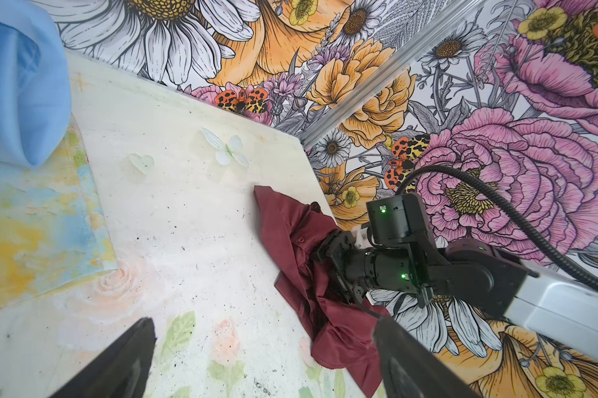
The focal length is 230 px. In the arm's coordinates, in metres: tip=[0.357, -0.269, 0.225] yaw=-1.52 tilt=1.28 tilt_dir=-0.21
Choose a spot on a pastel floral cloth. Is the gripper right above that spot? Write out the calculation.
Pastel floral cloth: at (27, 242)
Going straight down, the gripper lands at: (113, 382)
Gap right in the image ≈ -0.111 m
Gap up in the image ≈ 0.092 m
Image right, in the arm's axes = (cos(yaw), sin(yaw)) = (cos(-1.52), sin(-1.52)) = (0.051, -0.999)
Image up, in the arm's axes = (-sin(yaw), cos(yaw)) = (0.999, 0.051)
Move = gap right · image right + gap up · image up = -0.111 · (0.051, -0.999) + 0.092 · (0.999, 0.051) = (0.086, 0.116) m
Goal = tip + move = (0.357, -0.269) + (0.086, 0.116) = (0.443, -0.153) m
Distance to move = √(0.086² + 0.116²) = 0.144 m
Lined up (within 0.02 m)? 0.144 ≥ 0.02, so no
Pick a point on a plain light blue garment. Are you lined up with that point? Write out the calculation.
Plain light blue garment: at (6, 82)
Going straight down, the gripper lands at: (113, 382)
Gap right in the image ≈ -0.169 m
Gap up in the image ≈ 0.168 m
Image right, in the arm's axes = (cos(yaw), sin(yaw)) = (cos(-1.52), sin(-1.52)) = (0.051, -0.999)
Image up, in the arm's axes = (-sin(yaw), cos(yaw)) = (0.999, 0.051)
Move = gap right · image right + gap up · image up = -0.169 · (0.051, -0.999) + 0.168 · (0.999, 0.051) = (0.159, 0.177) m
Goal = tip + move = (0.357, -0.269) + (0.159, 0.177) = (0.516, -0.092) m
Distance to move = √(0.159² + 0.177²) = 0.238 m
Lined up (within 0.02 m)? 0.238 ≥ 0.02, so no
